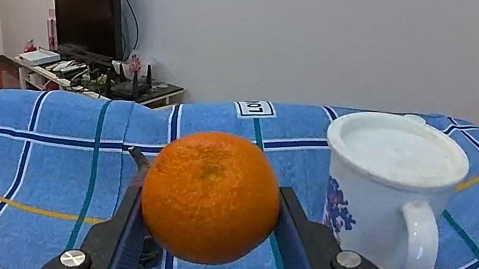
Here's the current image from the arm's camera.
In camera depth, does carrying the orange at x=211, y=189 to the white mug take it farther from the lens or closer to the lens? farther
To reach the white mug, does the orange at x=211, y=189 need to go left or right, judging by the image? right
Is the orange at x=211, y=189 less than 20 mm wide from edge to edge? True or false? false
